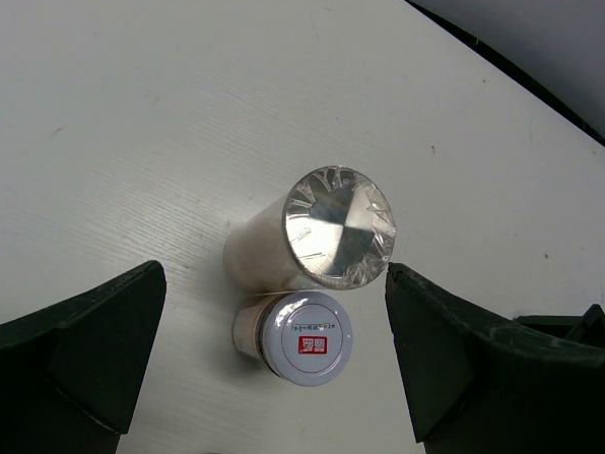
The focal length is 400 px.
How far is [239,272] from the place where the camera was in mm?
320

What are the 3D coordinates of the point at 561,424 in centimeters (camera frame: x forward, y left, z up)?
(5.8, -3.7, -2.8)

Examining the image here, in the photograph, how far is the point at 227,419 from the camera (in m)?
0.319

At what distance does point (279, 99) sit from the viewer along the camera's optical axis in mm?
394

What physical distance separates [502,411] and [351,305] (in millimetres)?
319

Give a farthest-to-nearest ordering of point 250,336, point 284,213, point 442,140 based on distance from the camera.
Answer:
point 442,140, point 250,336, point 284,213

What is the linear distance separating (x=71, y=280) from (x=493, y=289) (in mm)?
430

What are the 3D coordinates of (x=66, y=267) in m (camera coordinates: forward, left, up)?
(0.293, 0.178, -0.031)

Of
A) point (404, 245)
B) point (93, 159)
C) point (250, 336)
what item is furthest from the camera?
point (404, 245)

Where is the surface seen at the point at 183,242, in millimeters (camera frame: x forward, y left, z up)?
(331, 100, -13)

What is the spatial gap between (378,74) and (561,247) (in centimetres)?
32.9

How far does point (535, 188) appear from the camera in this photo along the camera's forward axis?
1.724ft

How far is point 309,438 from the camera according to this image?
0.344m

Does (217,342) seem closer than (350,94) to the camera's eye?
Yes

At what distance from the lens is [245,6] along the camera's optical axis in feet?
1.305

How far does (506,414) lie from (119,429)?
0.099 meters

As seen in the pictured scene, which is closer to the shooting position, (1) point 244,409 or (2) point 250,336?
(2) point 250,336

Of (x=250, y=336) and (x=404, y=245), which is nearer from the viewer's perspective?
(x=250, y=336)

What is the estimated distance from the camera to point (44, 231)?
0.291 meters

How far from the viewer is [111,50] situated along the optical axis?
336mm

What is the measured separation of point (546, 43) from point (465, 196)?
0.260 m

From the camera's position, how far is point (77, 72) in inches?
12.65
